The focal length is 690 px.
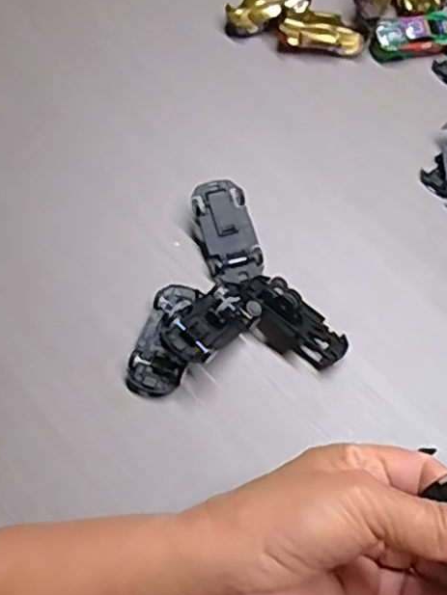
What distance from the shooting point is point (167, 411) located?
1.175ft

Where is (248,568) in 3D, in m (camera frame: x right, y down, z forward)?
(0.009, 0.095, 0.238)

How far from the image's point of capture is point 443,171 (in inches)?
17.43

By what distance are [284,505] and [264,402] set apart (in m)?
0.114

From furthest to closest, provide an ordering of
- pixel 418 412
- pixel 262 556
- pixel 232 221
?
pixel 232 221, pixel 418 412, pixel 262 556

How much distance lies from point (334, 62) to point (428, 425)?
0.912 feet

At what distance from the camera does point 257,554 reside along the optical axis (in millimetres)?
238

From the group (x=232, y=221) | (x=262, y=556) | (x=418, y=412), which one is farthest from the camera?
(x=232, y=221)

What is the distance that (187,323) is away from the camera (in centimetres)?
36.1

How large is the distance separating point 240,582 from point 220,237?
213mm

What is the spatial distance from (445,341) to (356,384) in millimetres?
59

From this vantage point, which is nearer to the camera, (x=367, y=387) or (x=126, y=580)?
(x=126, y=580)

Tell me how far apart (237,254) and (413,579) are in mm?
197

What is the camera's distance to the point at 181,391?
1.190ft

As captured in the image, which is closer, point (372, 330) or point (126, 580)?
point (126, 580)

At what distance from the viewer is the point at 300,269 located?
407mm

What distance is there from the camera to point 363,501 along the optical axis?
245mm

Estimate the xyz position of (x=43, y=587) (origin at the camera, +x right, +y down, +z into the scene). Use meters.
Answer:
(-0.064, 0.104, 0.241)

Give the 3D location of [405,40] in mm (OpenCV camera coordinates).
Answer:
(127, -180, 494)

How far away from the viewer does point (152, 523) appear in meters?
0.255

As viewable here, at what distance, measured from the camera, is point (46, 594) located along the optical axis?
240 millimetres

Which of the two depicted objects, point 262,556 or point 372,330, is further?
point 372,330

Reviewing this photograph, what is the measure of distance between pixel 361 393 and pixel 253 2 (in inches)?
12.16
